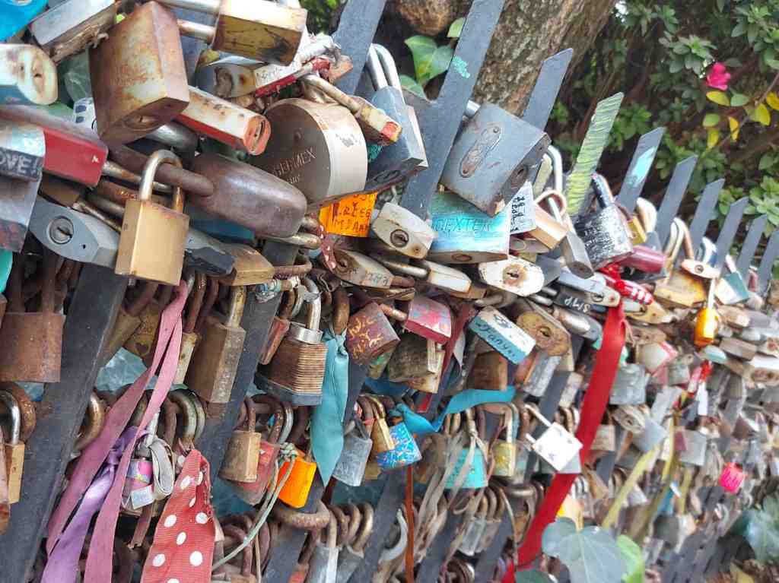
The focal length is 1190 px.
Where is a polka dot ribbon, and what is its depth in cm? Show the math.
Position in the image: (185, 530)
Edges: (172, 581), (200, 454)
Size in the image = √((200 - 172)² + (581 - 454)²) = 130 px
Actual size ≈ 9.7 cm
Depth = focal length × actual size / size in the image = 1190 × 9.7 / 130 = 88.8 cm
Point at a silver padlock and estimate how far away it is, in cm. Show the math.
Position in the image: (604, 228)
Edges: (598, 174), (608, 263)
Size in the image = √((608 - 598)² + (263 - 174)²) = 90 px
Actual size ≈ 9.1 cm
Depth = focal length × actual size / size in the image = 1190 × 9.1 / 90 = 120.3 cm
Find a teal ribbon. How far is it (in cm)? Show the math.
Position in the image: (331, 407)
Edges: (323, 482), (338, 335)
Size in the image = √((338 - 323)² + (482 - 335)²) = 148 px
Actual size ≈ 12.4 cm
Depth = focal length × actual size / size in the image = 1190 × 12.4 / 148 = 99.7 cm
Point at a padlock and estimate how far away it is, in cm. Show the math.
Position in the image: (398, 111)
Edges: (379, 44), (396, 182)
Size in the image = √((396 - 379)² + (182 - 44)²) = 139 px
Actual size ≈ 10.8 cm
Depth = focal length × actual size / size in the image = 1190 × 10.8 / 139 = 92.5 cm
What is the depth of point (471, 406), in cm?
119.3
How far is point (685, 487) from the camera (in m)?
1.765
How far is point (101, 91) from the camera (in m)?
0.756
